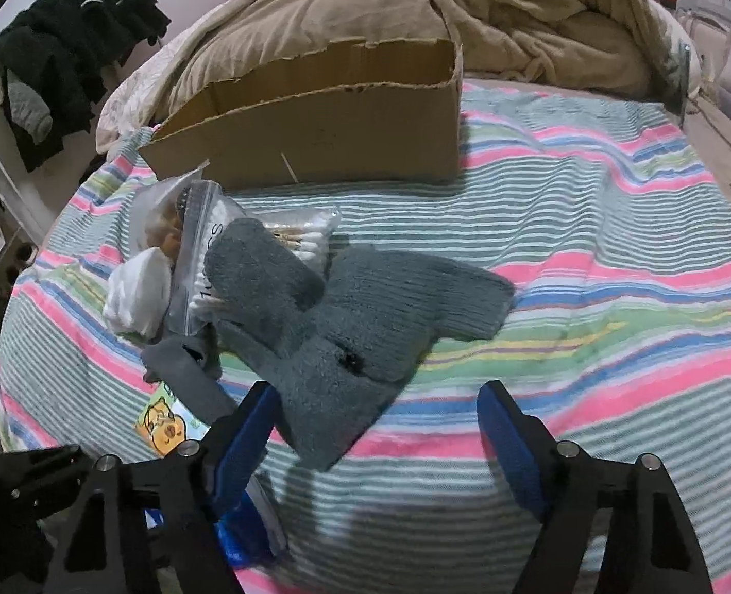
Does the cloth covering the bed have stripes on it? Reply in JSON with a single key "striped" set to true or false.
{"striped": true}
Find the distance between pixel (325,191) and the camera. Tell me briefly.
Roughly 199 mm.
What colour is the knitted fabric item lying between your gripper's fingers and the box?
The knitted fabric item is dark grey.
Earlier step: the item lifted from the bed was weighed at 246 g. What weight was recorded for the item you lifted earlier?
246 g
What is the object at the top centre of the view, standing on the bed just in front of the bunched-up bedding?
It is an open cardboard box.
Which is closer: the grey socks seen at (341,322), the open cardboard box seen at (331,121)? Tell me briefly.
The grey socks is closer.
